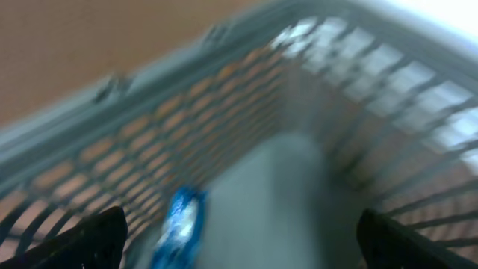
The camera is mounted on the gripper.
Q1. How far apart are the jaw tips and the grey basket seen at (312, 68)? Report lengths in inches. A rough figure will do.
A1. 11 in

